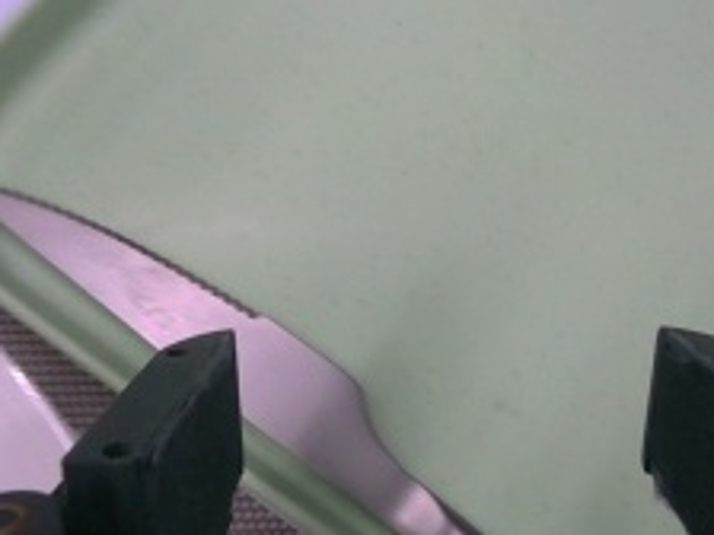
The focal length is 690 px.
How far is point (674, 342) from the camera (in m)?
0.096
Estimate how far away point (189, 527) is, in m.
0.078
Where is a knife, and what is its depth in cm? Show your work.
Pixel: (301, 399)
Endpoints: (316, 469), (365, 406)
Size in the image = √((365 - 316)² + (469 - 406)²) = 80 px
Physical size ≈ 1.7 cm
Depth = focal length · physical size / size in the image = 690 · 1.7 / 80 = 14.7 cm
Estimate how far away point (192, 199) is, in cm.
16.0
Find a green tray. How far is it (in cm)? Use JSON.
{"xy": [498, 157], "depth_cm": 16.9}
